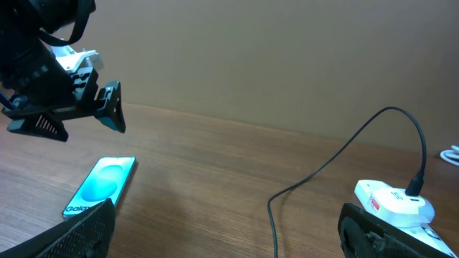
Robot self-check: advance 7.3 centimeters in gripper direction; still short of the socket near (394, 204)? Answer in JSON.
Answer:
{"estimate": true}
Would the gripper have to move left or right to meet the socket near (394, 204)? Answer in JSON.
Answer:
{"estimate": "right"}
